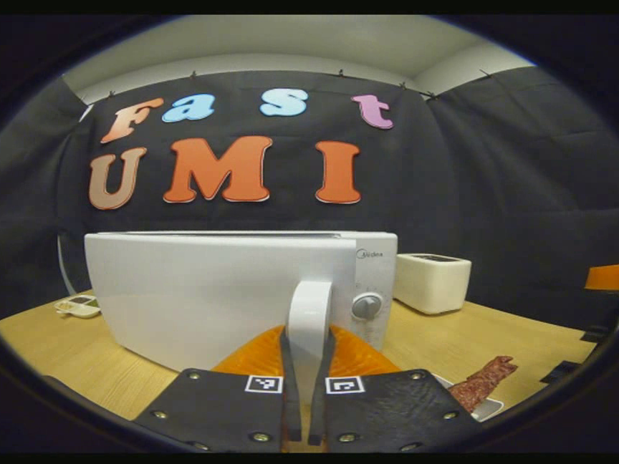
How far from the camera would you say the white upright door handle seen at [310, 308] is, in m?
0.109 metres
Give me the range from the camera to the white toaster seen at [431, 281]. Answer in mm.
377 millimetres
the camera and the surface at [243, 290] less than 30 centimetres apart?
yes
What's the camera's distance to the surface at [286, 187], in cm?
74.2 centimetres
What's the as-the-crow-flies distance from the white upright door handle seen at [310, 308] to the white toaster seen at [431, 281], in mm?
357 millimetres
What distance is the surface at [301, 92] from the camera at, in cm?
82.2 centimetres
